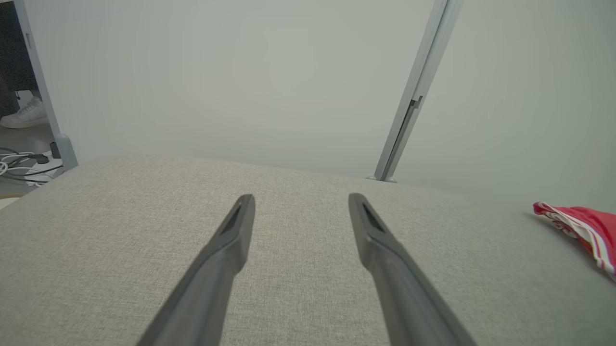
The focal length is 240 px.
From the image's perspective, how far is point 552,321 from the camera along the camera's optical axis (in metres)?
0.230

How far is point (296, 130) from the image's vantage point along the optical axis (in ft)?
2.265

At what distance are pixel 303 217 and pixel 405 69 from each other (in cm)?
54.2

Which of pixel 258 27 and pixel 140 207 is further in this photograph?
pixel 258 27

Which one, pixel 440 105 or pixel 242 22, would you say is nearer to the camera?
pixel 242 22

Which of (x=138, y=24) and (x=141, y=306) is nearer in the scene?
(x=141, y=306)

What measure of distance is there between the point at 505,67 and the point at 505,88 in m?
0.058

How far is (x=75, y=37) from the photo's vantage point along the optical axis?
0.527 metres

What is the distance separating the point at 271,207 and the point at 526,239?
1.311 ft

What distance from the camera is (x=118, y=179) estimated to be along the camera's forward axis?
1.083ft

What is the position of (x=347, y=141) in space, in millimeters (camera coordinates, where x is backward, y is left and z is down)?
(-717, -115, -131)

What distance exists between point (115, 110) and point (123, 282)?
646 mm

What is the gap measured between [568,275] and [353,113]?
546 mm

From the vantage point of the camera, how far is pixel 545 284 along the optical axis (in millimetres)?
273

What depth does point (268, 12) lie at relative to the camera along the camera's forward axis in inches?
21.22

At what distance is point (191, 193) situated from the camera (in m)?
0.320

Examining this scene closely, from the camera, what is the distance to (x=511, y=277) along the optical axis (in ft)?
0.898

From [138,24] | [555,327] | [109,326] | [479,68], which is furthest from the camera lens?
[479,68]

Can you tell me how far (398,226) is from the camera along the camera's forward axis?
0.323 m

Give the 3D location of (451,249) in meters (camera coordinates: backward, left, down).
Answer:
(-0.298, -0.182, 0.084)

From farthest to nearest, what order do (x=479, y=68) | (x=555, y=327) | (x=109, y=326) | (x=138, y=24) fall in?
(x=479, y=68)
(x=138, y=24)
(x=555, y=327)
(x=109, y=326)

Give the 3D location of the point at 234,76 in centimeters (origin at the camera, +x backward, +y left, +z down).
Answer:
(-60.6, 19.4, -28.1)

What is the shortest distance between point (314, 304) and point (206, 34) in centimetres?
63.5
